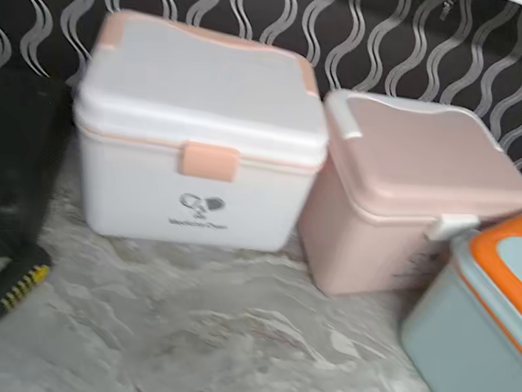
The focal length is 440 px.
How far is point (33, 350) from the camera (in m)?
0.35
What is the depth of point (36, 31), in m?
0.47
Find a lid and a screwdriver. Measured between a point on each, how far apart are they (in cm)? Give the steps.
Lid: pixel (176, 85), depth ≈ 37.9 cm
Screwdriver: pixel (22, 274), depth ≈ 36.5 cm
Gap in the image plane ≈ 19.3 cm
Depth gap = 37.9 - 36.5 = 1.4 cm
Distance = √(gap in the image plane² + depth gap²) = √(19.3² + 1.4²) = 19.4 cm
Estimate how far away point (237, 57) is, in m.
0.44
